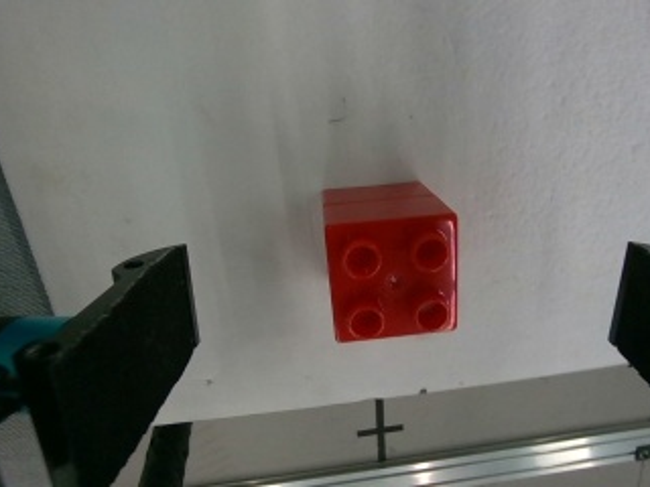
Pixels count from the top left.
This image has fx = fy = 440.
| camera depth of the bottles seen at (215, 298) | Can't see any bottles. |
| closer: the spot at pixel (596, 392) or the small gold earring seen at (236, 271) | No small gold earring visible. |
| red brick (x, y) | (391, 262) |
